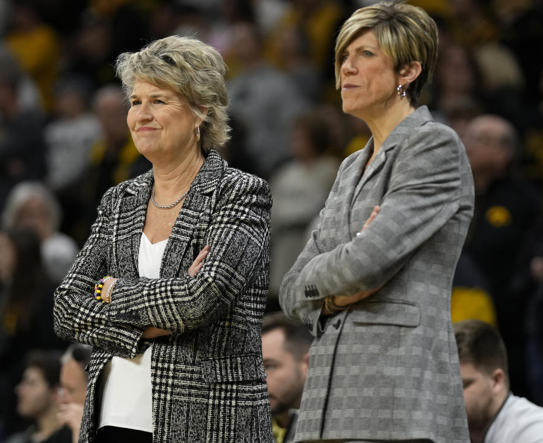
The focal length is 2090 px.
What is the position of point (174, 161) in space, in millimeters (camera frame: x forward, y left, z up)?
(6402, 298, 185)

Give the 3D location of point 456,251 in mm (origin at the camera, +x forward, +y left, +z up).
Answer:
(5517, -486, -80)

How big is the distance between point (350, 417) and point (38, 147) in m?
12.4

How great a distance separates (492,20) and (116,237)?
1086cm

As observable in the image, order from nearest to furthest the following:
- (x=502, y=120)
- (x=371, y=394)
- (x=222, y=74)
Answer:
(x=371, y=394) < (x=222, y=74) < (x=502, y=120)

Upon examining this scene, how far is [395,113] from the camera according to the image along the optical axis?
19.1 ft

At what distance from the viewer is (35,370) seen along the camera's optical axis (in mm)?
10896

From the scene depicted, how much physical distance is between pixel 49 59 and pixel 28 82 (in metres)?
2.50

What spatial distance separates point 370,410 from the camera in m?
5.22

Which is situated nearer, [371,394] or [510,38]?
[371,394]

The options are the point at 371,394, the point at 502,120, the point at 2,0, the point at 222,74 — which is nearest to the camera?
the point at 371,394

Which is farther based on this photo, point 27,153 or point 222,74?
point 27,153

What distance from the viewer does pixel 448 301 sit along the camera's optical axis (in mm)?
5466

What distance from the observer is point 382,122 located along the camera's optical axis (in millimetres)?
5841

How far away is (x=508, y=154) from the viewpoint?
1250 centimetres

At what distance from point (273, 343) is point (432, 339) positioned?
11.2 feet

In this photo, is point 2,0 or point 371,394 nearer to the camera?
point 371,394

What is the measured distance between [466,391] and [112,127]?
8904 mm

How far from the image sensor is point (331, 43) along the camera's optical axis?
699 inches

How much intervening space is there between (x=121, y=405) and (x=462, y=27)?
11.4 metres

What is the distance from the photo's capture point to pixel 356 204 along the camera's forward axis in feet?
18.6

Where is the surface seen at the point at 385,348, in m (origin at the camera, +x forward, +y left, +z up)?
(5.27, -0.29, -0.32)

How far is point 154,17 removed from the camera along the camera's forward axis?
2100cm
